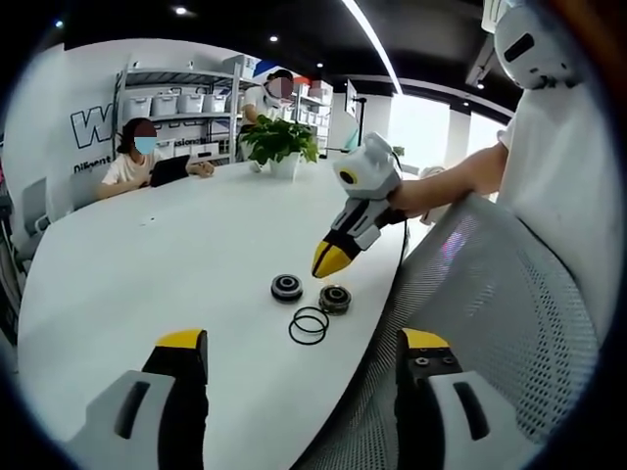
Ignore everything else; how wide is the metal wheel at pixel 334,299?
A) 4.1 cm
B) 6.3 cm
A)
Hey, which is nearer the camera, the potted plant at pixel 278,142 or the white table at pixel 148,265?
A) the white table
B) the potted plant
A)
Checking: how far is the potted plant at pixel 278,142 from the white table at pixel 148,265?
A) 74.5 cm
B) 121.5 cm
A)
